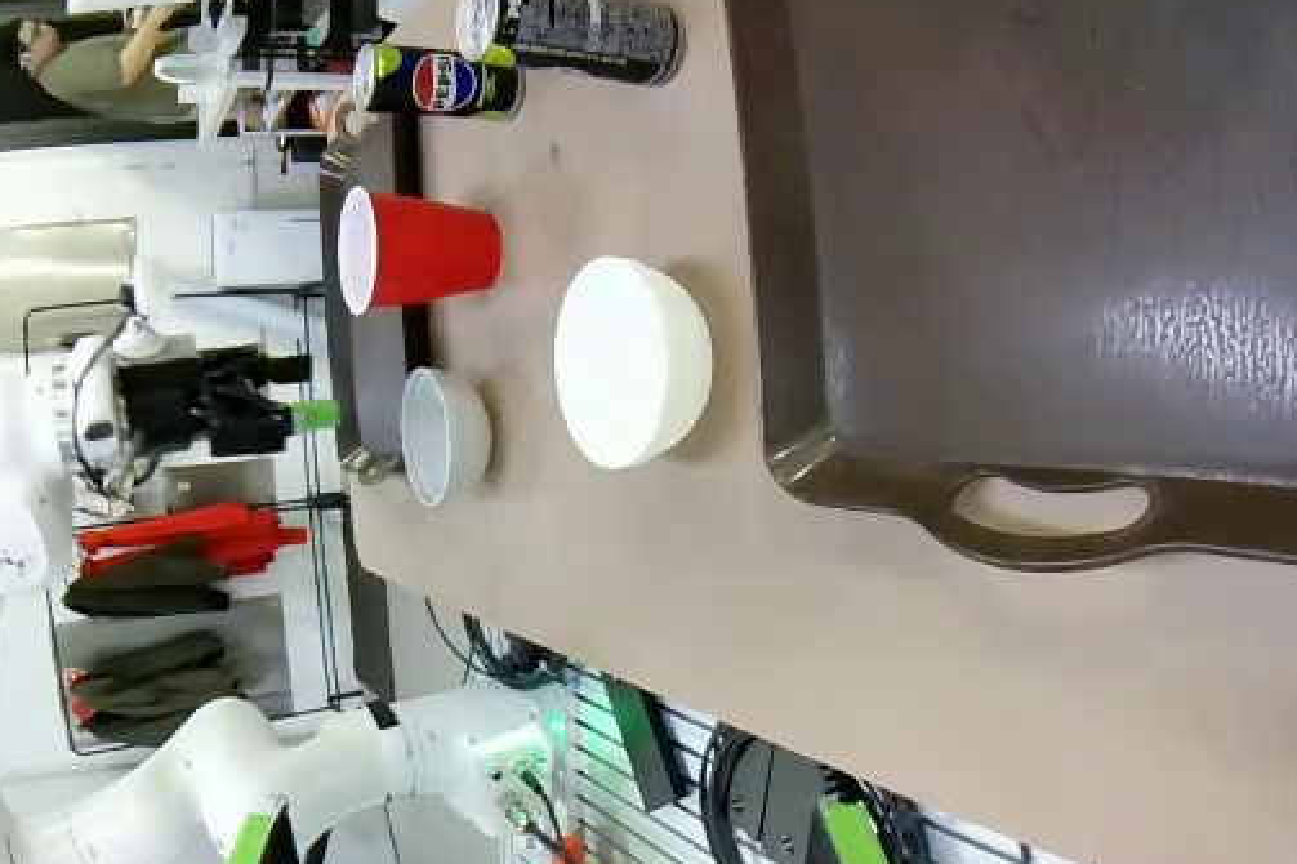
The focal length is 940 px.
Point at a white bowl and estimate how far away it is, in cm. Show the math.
Pixel: (442, 416)
Edges: (446, 372), (446, 499)
Size in pixels = 499 - 372 = 127 px
Physical size: about 9.9 cm
Distance from the camera = focal length * physical size / size in pixels = 940 * 9.9 / 127 = 73.3 cm
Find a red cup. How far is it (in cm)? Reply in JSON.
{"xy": [408, 248], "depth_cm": 64.3}
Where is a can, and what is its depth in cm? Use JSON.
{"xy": [604, 34], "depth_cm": 43.4}
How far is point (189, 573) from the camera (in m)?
4.282
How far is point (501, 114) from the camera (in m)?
0.645
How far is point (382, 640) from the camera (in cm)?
450.8
